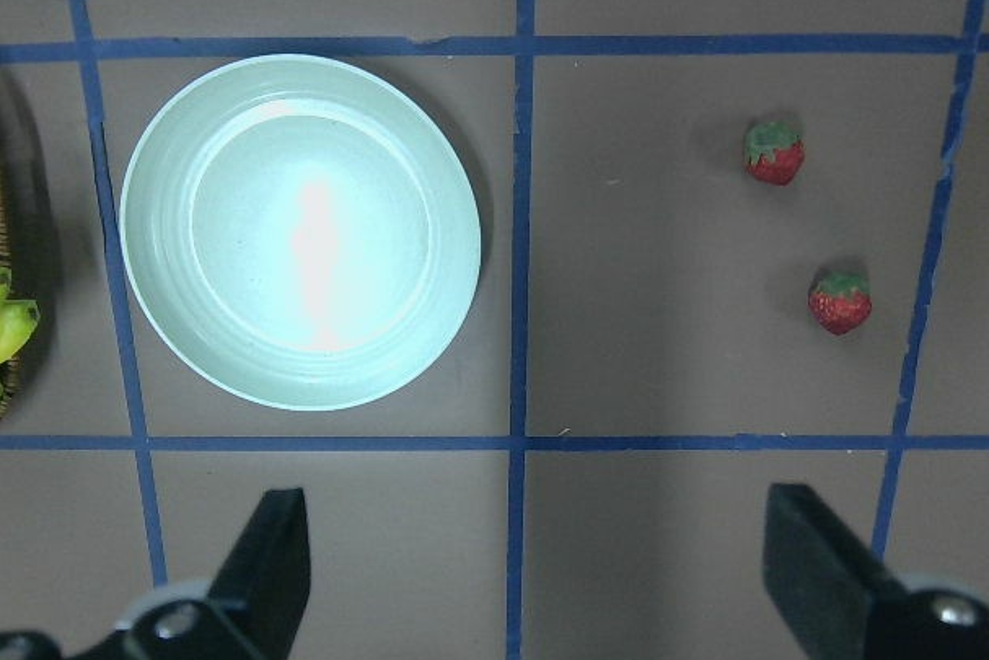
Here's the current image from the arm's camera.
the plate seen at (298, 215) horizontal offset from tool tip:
12.1 cm left
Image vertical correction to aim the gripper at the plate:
up
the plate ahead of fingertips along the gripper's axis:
28.5 cm
